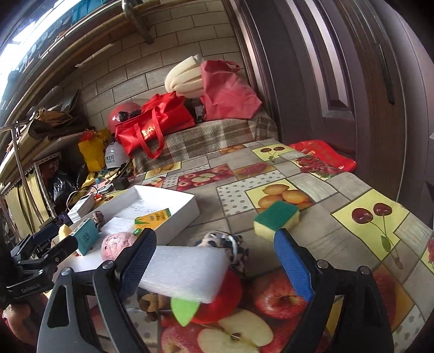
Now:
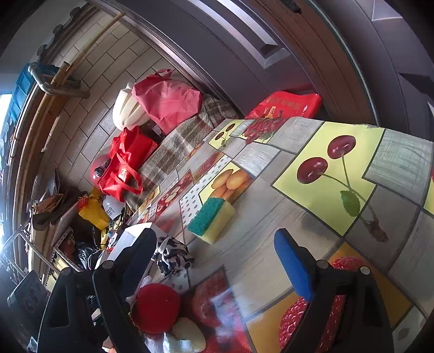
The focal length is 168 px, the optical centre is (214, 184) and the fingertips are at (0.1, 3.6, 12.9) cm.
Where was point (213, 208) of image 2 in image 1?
[288, 212]
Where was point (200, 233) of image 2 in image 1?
[276, 229]
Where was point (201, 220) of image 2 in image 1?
[277, 218]
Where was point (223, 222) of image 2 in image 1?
[288, 227]
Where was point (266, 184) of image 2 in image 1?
[326, 211]
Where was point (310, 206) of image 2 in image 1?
[362, 238]
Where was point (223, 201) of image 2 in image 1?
[296, 210]
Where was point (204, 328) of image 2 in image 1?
[271, 319]
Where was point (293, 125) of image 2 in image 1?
[348, 178]
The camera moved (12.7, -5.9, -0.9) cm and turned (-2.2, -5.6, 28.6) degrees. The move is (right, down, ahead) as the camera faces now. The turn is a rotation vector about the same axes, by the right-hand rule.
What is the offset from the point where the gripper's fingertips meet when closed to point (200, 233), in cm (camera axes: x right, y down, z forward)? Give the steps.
Match in image 1: (276, 229)
Lens distortion: small
Corrected for the turn = (276, 229) rotated by (2.2, 5.6, -28.6) degrees = (308, 184)
Shift in x = 308 - 200 = 108 px
Pixels from centre = 308 - 214 = 94 px
Depth = (focal length * move right - pixels from centre * move ahead) / shift = (168 * 12.7 - 94 * (-0.9)) / 108 = (2133.6 - (-84.6)) / 108 = 2218.2 / 108 = 20.5 cm
Right of the camera: about -1.8 cm
Down from the camera: about 6.2 cm
Offset = (right, down, depth) - fingertips = (-1.8, 6.2, 20.5) - (0.1, 3.6, 12.9) = (-1.9, 2.6, 7.6) cm
Between the fingers? no
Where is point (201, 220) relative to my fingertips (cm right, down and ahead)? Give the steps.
Match in image 1: (277, 218)
Lens distortion: small
Corrected for the turn = (277, 218) rotated by (2.2, 5.6, -28.6) degrees = (303, 173)
Shift in x = 303 - 201 = 102 px
Pixels from centre = 303 - 214 = 89 px
Depth = (focal length * move right - pixels from centre * move ahead) / shift = (168 * 12.7 - 89 * (-0.9)) / 102 = (2133.6 - (-80.1)) / 102 = 2213.7 / 102 = 21.7 cm
Right of the camera = (x - centre x) * depth / focal length = (201 - 214) * 21.7 / 168 = -1.7 cm
Down from the camera = (y - centre y) * depth / focal length = (220 - 184) * 21.7 / 168 = 4.6 cm
Offset = (right, down, depth) - fingertips = (-1.7, 4.6, 21.7) - (0.1, 3.6, 12.9) = (-1.8, 1.0, 8.8) cm
Between the fingers? no
